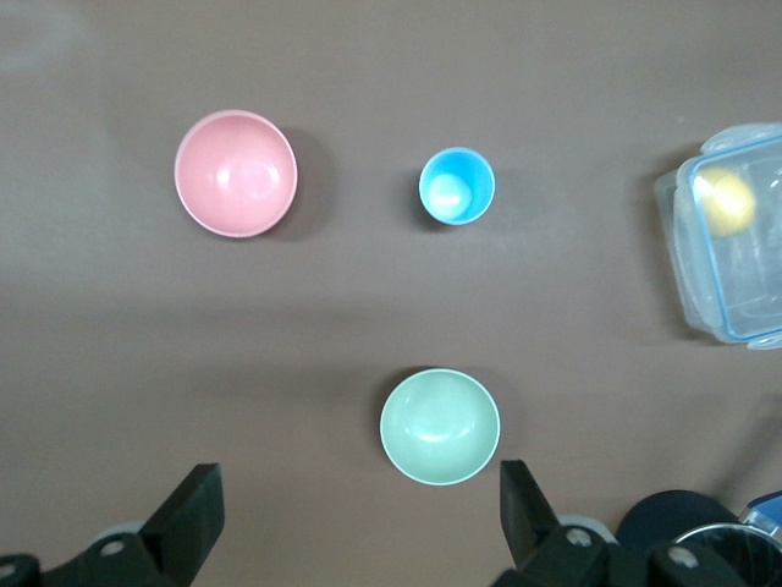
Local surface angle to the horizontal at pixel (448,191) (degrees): 5 deg
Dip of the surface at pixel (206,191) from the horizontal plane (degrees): 41 deg
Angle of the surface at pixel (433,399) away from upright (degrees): 82 deg
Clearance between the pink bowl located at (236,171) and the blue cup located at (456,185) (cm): 13.7 centimetres
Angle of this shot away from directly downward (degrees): 5 deg
